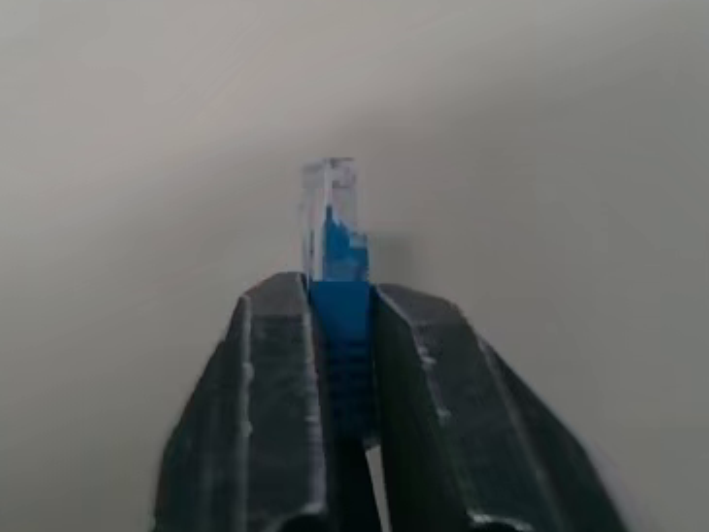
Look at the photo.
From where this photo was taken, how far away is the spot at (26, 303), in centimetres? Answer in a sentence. From the viewpoint of this photo, the spot at (26, 303) is 11.0 cm away.
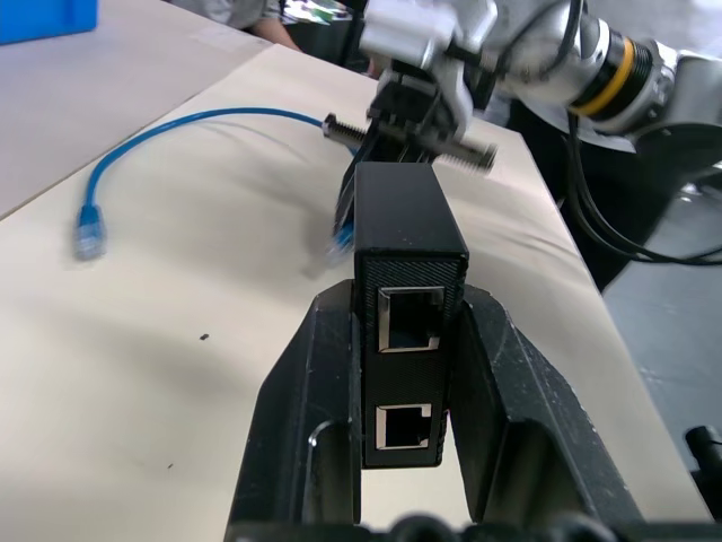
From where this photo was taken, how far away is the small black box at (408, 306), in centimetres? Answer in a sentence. From the viewpoint of this photo, the small black box at (408, 306) is 7.7 cm away.
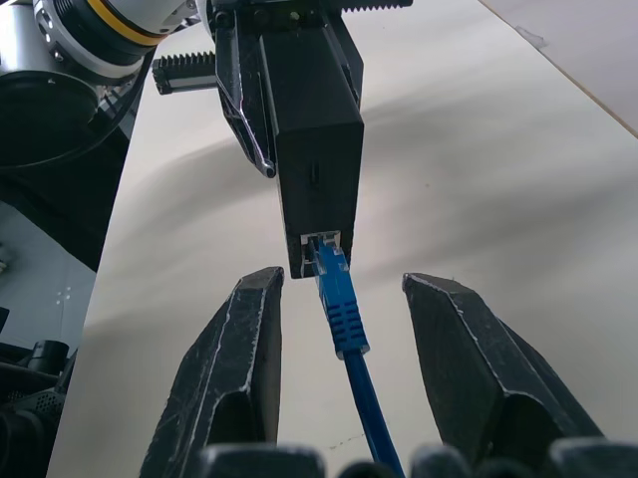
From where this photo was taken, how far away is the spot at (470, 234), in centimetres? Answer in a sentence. From the viewpoint of this photo, the spot at (470, 234) is 22.4 cm away.
